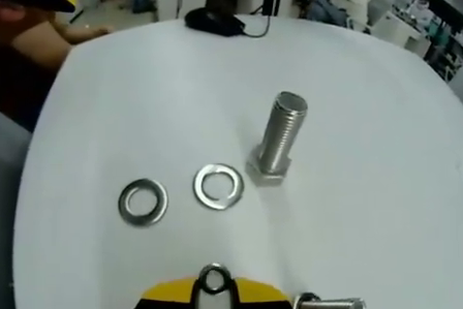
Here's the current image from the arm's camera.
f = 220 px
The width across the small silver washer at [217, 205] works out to 4cm.
